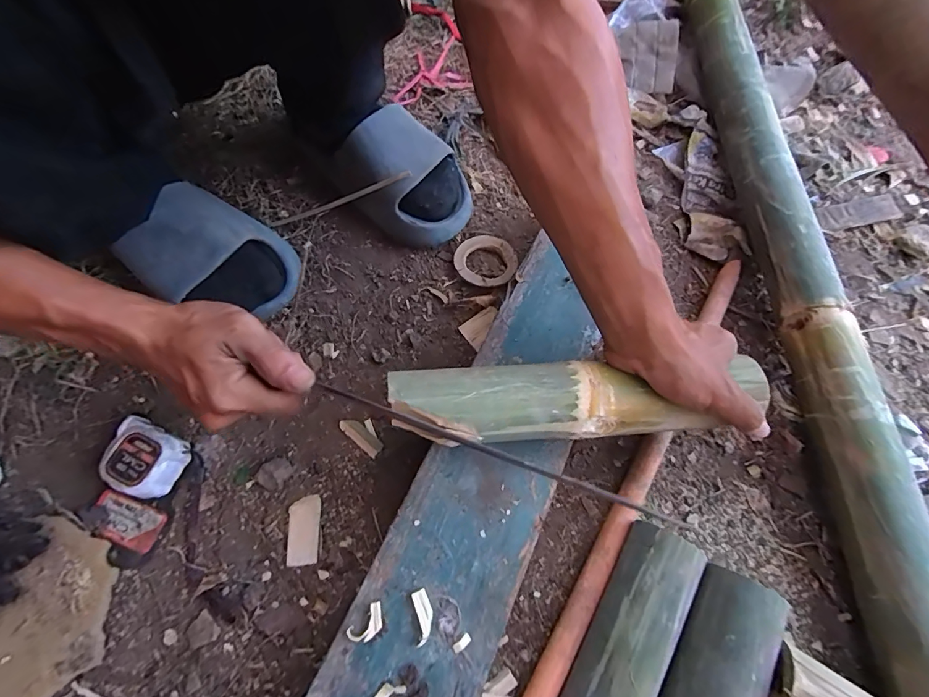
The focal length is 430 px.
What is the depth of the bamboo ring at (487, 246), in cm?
48.7
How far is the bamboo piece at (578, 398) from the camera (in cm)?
34.8
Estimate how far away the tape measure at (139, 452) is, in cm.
39.4
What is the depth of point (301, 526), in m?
0.387
